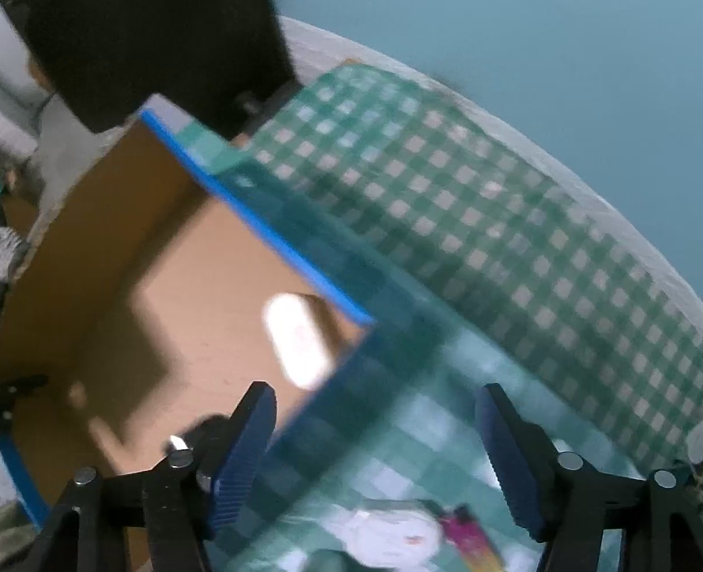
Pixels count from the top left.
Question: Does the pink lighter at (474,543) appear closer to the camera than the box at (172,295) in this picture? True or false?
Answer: true

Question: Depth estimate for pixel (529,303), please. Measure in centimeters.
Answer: Roughly 56.0cm from the viewpoint.

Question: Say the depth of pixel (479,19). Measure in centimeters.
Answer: Estimated at 42.1cm.

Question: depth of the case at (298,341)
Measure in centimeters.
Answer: Approximately 23.1cm.

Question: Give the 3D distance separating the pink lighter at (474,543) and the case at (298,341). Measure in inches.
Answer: Just about 7.9in.

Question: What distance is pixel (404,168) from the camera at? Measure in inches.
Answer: Roughly 26.1in.

